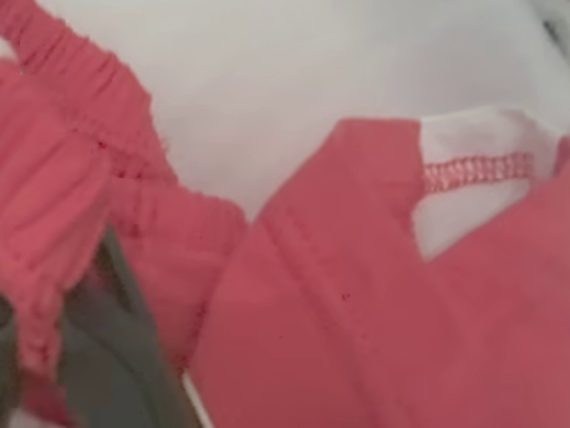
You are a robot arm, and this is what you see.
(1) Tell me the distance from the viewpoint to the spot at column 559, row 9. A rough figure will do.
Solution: 0.16m
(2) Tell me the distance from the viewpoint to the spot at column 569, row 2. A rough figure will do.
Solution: 0.16m
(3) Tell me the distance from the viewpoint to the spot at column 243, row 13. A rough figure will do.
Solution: 0.16m
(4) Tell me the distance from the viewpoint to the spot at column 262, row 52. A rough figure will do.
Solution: 0.16m
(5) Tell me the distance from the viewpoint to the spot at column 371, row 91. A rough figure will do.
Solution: 0.17m
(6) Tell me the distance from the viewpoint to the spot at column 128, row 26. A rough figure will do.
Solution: 0.15m
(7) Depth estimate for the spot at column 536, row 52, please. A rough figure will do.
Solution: 0.17m
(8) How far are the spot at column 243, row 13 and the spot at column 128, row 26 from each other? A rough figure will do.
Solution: 0.03m
